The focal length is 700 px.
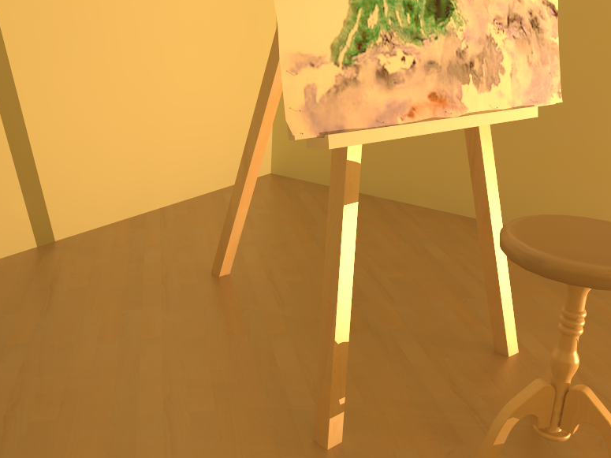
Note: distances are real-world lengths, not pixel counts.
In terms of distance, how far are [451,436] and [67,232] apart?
71.9 inches

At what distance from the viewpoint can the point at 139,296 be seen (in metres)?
2.38

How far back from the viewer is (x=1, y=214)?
102 inches

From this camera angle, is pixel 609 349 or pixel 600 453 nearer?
pixel 600 453

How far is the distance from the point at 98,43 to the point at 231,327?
136 cm

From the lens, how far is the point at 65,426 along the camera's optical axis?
1.68 metres

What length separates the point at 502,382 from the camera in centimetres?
200

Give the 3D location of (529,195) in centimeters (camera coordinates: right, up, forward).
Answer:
(102, 16, 324)

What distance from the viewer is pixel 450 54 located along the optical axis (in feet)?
5.68

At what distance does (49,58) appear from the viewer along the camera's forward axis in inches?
103

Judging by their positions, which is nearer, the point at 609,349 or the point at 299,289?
the point at 609,349

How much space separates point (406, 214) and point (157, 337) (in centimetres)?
166

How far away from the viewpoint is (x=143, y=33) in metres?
2.98

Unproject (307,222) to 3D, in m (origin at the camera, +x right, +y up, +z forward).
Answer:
(0.01, 0.03, 3.22)

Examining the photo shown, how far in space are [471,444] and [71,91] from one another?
6.50 ft

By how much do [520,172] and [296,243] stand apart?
111cm

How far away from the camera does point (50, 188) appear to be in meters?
2.75

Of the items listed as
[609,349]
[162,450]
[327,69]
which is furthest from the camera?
[609,349]

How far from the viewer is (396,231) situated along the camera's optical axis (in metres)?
3.18

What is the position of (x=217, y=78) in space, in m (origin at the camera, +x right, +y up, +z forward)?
(-0.44, 0.75, 3.46)

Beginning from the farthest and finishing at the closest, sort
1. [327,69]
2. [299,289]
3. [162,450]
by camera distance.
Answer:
[299,289] → [162,450] → [327,69]

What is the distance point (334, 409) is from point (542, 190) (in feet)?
6.34

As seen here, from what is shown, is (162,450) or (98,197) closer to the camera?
(162,450)
